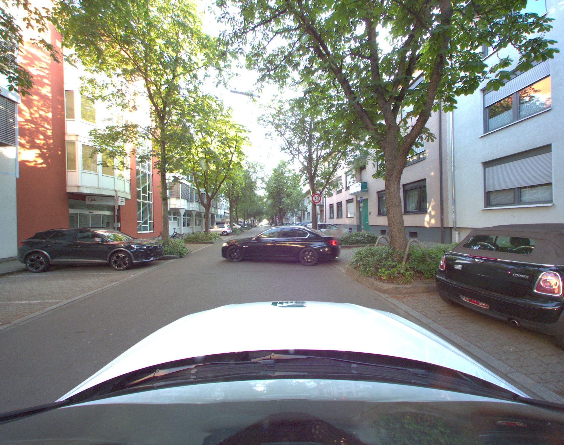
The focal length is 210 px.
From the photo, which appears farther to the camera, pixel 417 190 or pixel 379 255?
pixel 417 190

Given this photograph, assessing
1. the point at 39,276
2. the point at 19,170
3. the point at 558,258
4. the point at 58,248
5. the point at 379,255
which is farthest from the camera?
the point at 19,170

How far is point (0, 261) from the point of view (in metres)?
8.61

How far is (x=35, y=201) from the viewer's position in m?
10.2

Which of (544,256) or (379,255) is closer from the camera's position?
(544,256)

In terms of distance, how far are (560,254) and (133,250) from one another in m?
10.2

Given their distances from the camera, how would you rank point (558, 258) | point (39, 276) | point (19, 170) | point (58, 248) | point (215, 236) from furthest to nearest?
1. point (215, 236)
2. point (19, 170)
3. point (58, 248)
4. point (39, 276)
5. point (558, 258)

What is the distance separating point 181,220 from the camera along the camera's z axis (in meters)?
27.2

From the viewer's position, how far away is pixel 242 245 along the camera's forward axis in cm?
826

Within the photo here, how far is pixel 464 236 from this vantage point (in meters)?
3.61

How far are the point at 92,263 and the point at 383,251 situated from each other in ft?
32.1

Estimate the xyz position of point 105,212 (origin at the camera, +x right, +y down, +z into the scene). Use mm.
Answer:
(-13011, -611, 15217)

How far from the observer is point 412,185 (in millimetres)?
13041

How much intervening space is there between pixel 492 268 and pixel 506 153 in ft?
26.5

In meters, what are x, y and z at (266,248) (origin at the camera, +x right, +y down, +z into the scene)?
(-0.76, 1.02, 8.03)

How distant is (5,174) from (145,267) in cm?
628

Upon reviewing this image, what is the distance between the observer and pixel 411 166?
12.9 m

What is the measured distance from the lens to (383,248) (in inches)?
224

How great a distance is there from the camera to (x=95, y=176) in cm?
1256

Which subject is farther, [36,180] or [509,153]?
[36,180]

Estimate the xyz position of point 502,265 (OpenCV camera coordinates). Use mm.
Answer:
(2865, 581, 2798)

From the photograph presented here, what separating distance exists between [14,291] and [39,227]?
296 inches

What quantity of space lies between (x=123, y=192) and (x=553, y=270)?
18726 millimetres
